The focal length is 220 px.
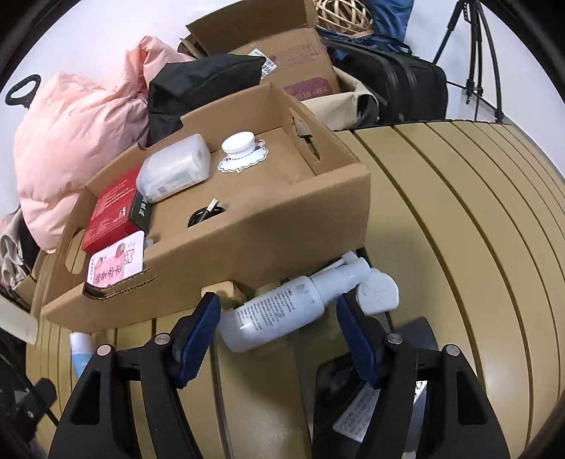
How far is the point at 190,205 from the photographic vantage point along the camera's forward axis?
0.209 m

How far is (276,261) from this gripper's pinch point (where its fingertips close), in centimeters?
2.6

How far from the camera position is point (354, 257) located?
13.0cm

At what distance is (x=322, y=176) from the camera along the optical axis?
0.090 meters

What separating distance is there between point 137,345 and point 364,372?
0.175m

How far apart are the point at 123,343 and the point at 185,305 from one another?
0.090 metres

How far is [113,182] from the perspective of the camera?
9.16 inches

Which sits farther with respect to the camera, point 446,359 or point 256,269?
point 256,269

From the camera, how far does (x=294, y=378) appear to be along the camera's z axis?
0.359 ft

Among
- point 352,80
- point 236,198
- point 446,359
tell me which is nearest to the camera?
point 446,359

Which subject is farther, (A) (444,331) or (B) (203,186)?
(B) (203,186)

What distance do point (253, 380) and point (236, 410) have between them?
0.025 m

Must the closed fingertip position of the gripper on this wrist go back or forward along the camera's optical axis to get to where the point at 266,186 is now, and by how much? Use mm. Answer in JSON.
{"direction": "forward", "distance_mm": 65}

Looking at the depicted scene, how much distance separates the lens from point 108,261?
0.170 meters

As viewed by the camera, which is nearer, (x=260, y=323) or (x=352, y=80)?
(x=260, y=323)

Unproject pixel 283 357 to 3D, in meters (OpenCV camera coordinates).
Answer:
(0.003, 0.072, 0.118)

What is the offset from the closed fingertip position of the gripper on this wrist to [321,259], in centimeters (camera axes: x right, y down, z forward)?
(2.5, -2.4, 0.1)

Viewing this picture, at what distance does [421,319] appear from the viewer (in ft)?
0.346

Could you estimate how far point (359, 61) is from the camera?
242 mm

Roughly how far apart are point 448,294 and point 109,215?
323 mm

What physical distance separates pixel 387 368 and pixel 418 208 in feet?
0.451

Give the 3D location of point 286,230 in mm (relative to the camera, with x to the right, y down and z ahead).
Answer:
(4, -4, 102)

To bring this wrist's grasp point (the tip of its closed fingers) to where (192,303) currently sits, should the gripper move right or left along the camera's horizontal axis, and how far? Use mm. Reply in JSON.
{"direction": "left", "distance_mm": 62}

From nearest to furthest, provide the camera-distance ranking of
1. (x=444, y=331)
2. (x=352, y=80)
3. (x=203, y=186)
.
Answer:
(x=444, y=331) < (x=203, y=186) < (x=352, y=80)

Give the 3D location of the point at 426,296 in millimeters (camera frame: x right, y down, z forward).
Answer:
(96, 37, 114)

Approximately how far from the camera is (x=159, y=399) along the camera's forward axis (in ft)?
0.139

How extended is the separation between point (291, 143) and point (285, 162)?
34 mm
